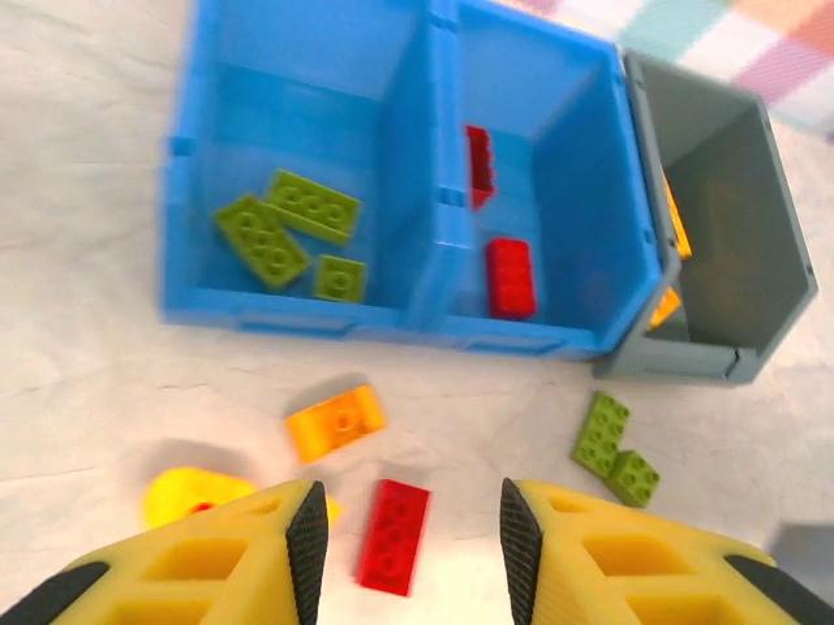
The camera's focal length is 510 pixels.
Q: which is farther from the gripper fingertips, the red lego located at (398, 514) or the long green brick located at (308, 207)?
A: long green brick
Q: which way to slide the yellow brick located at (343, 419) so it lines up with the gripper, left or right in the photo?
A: right
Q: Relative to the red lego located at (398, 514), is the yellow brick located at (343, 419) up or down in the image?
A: up
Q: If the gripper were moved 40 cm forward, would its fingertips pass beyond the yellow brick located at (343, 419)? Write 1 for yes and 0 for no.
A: 1
